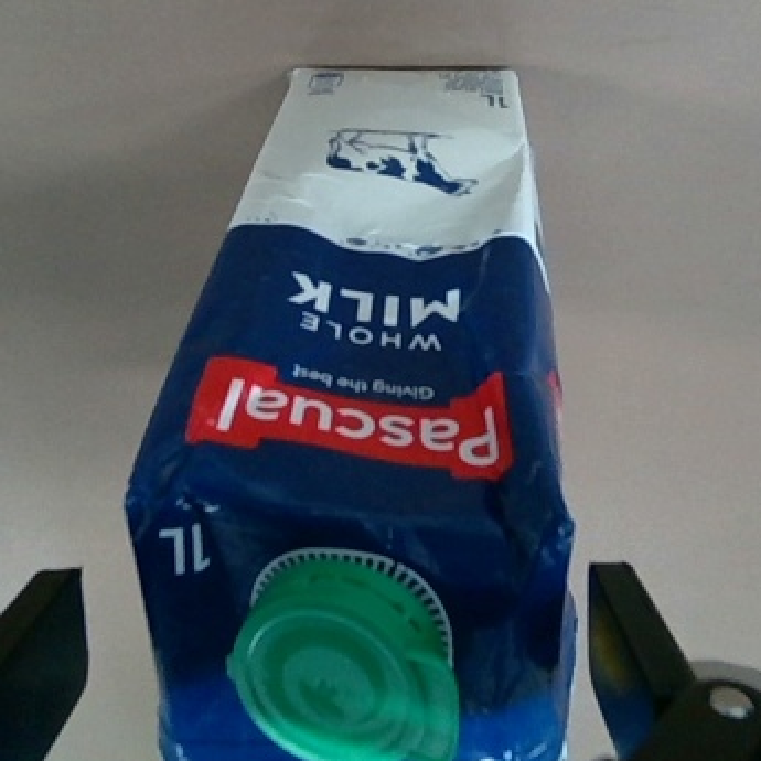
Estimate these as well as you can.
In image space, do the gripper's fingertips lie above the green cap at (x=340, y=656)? Yes.
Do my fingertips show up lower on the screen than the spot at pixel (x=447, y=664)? No.
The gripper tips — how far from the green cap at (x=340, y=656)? It's 4.4 cm.
